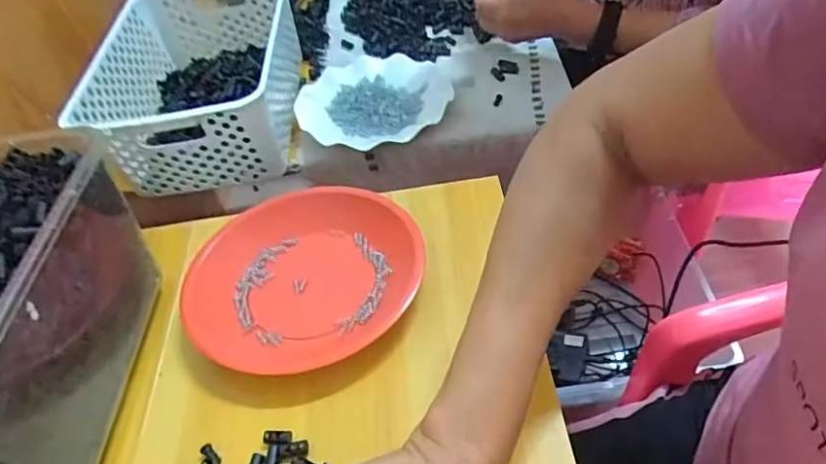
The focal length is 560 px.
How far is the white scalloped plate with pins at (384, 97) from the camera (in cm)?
68.6
